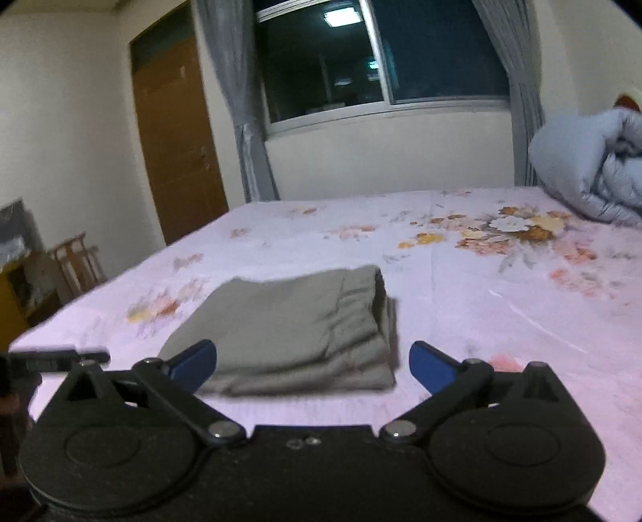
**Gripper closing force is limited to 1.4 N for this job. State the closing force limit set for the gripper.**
The closing force limit is 1.4 N.

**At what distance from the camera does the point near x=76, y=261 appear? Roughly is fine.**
1.7 m

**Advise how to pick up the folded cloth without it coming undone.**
Grip all layers together and lift slowly.

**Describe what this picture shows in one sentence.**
A black gripper with blue-tipped fingers faces a folded grey-brown cloth on a bed with a floral sheet, in a room with a window, grey curtains and a brown door.

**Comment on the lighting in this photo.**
The room is lit by soft indoor light, while the window looks dark.

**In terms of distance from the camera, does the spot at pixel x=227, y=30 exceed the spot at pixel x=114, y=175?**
no

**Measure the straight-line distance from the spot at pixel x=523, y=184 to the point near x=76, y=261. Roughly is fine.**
3.0 m

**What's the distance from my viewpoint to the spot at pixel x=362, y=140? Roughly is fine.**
1.7 m

